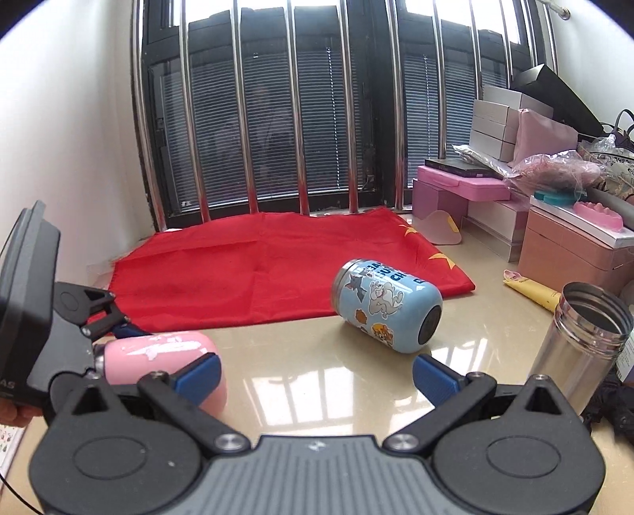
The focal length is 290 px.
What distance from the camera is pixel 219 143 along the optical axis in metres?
0.658

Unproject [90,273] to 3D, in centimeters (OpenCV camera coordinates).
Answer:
(-52.5, -2.8, 52.1)

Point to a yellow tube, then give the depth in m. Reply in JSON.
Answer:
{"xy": [531, 290], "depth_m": 0.378}

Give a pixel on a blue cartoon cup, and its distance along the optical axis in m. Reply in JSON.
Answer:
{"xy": [388, 313], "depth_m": 0.284}

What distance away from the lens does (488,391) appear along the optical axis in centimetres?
7.4

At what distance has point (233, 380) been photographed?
295 millimetres

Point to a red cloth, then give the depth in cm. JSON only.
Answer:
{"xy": [269, 269], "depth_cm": 48.5}

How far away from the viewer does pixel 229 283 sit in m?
0.454

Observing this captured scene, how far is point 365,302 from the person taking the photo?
0.305 metres

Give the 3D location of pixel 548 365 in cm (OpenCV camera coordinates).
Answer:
(15.3, 5.4, 15.0)

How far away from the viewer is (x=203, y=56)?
0.527 meters

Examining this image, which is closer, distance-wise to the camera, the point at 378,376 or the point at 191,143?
the point at 378,376

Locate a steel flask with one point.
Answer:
(582,345)

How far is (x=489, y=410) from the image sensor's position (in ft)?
0.251

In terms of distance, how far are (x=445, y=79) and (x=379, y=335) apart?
0.750 m

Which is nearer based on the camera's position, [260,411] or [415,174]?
[260,411]

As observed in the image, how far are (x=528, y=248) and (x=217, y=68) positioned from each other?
0.791m

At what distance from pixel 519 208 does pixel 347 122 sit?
0.444 m

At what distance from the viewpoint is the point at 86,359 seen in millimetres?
150

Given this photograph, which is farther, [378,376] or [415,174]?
[415,174]

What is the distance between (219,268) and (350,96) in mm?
506
